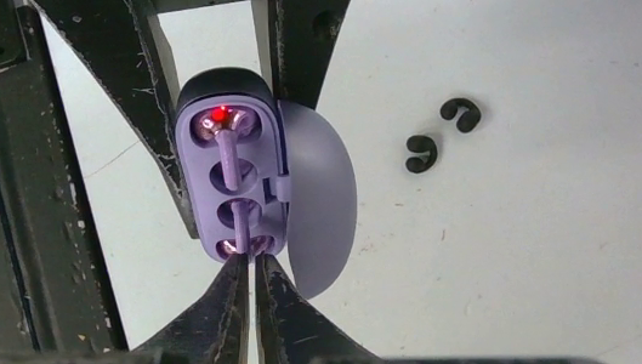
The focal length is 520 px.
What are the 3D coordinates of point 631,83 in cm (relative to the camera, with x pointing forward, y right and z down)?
(39.3, 21.3, -6.8)

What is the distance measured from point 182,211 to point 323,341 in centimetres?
9.6

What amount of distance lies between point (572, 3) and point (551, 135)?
9.5 centimetres

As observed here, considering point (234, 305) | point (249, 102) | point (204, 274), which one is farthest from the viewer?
point (204, 274)

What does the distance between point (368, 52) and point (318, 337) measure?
1.073 ft

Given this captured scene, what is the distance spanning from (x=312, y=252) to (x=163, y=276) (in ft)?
0.868

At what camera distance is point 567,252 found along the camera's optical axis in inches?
15.10

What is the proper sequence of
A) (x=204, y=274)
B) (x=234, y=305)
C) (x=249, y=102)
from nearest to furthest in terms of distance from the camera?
(x=234, y=305), (x=249, y=102), (x=204, y=274)

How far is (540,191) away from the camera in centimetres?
38.6

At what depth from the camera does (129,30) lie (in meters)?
0.115

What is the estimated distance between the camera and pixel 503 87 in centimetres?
39.0

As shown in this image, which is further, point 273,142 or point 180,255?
point 180,255

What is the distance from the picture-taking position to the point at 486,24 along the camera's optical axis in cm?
39.3

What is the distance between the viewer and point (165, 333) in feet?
0.280

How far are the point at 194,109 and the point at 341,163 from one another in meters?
0.039

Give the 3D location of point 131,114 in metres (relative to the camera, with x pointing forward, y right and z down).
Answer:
(0.137, -0.052, -0.018)

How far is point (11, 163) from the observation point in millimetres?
371

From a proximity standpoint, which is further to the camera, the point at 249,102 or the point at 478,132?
the point at 478,132

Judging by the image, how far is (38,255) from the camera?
36.6 cm

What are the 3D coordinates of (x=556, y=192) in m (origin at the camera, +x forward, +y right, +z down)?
(0.386, 0.162, 0.008)

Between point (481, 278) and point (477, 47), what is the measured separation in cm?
16.3

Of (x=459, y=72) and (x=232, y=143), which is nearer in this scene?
(x=232, y=143)

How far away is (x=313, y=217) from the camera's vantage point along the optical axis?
133 millimetres
